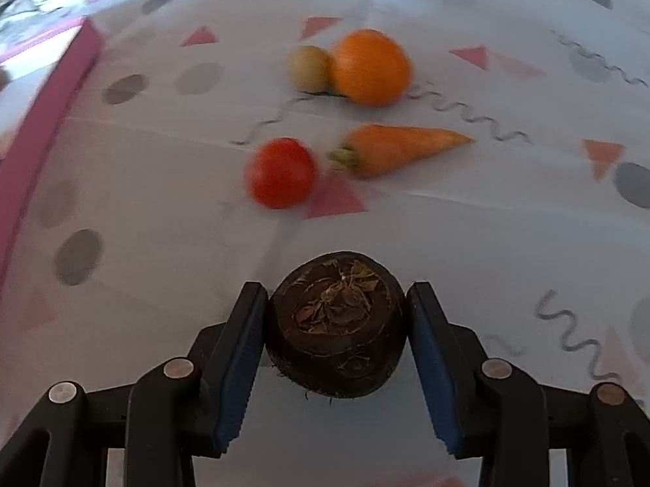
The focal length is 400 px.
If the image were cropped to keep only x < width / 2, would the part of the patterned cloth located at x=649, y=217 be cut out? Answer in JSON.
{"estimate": "yes"}
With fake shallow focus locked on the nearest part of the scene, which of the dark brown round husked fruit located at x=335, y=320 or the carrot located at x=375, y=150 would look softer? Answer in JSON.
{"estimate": "the carrot"}
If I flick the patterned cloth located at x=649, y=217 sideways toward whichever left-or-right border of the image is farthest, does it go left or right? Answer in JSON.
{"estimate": "left"}
